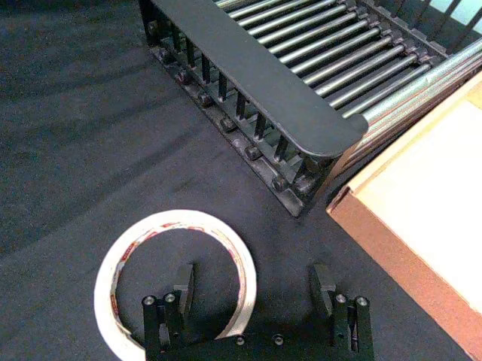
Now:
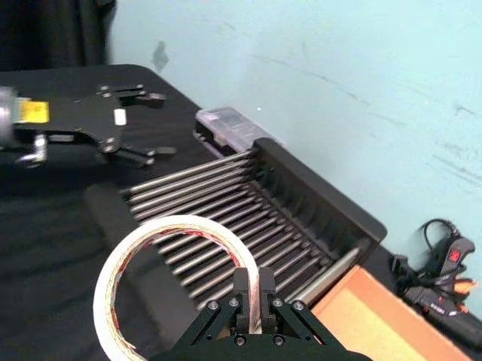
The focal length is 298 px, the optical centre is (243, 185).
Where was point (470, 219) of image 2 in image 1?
out of view
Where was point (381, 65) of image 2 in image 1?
out of view
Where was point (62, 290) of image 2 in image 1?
[113, 102]
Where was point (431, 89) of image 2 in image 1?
out of view
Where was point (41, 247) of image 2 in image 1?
[82, 60]
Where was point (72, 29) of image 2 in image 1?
out of view
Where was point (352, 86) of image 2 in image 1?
out of view
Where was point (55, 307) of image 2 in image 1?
[109, 119]
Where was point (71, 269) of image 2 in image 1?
[120, 82]
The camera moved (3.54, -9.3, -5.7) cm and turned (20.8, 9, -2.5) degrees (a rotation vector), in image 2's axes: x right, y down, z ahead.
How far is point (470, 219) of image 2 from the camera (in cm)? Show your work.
Same point in image 1: out of view, so can't triangulate
Estimated depth ≈ 35.1 cm
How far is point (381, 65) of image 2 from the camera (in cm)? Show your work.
Same point in image 1: out of view, so can't triangulate
Estimated depth ≈ 37.5 cm
